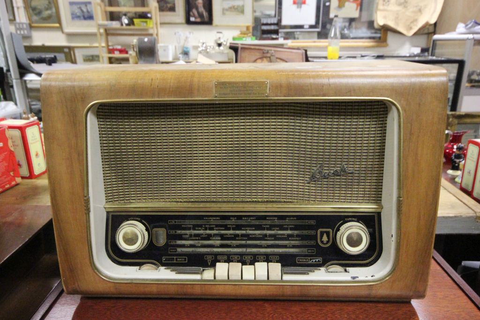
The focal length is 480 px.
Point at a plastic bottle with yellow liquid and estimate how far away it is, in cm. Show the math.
Pixel: (334, 40)
Edge pixels: (332, 59), (336, 15)
Size in the image = sqrt((336 - 332)^2 + (59 - 15)^2) = 44 px
True size: about 22.1 cm
Distance = focal length * true size / size in the image = 480 * 22.1 / 44 = 241.1 cm
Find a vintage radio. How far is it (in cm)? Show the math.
Pixel: (245, 178)
Edge pixels: (50, 178), (438, 178)
Size in the image = 438 - 50 = 388 px
True size: about 52.8 cm
Distance = focal length * true size / size in the image = 480 * 52.8 / 388 = 65.3 cm
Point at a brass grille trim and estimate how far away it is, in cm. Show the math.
Pixel: (253, 99)
Edge pixels: (85, 195), (402, 185)
Size in the image = sqrt((402 - 85)^2 + (195 - 185)^2) = 317 px
True size: about 41.3 cm
Distance = focal length * true size / size in the image = 480 * 41.3 / 317 = 62.5 cm
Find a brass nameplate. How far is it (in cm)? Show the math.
Pixel: (240, 89)
Edge pixels: (213, 89), (267, 89)
Size in the image = 267 - 213 = 54 px
True size: about 7.0 cm
Distance = focal length * true size / size in the image = 480 * 7.0 / 54 = 62.2 cm
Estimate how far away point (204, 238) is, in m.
0.675
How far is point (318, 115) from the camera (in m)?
0.629
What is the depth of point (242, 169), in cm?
65.0
